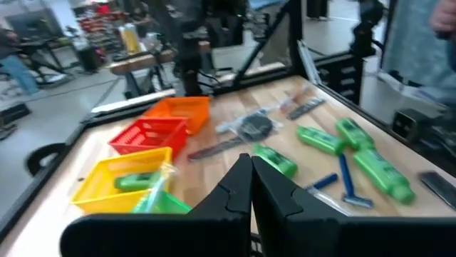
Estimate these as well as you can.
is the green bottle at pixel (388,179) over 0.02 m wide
Yes.
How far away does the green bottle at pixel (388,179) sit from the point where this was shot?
Looks like 32.7 cm.
